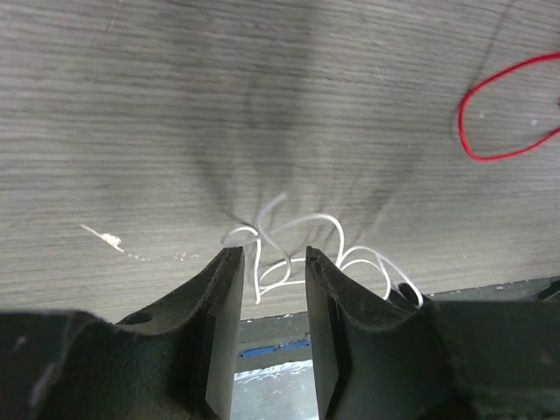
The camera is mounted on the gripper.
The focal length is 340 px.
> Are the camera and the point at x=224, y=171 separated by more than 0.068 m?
Yes
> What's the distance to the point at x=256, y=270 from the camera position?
0.195 m
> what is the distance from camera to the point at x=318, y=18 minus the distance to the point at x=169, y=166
-0.027 m
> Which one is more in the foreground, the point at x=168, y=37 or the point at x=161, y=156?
The point at x=168, y=37
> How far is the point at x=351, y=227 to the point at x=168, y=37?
0.128 m
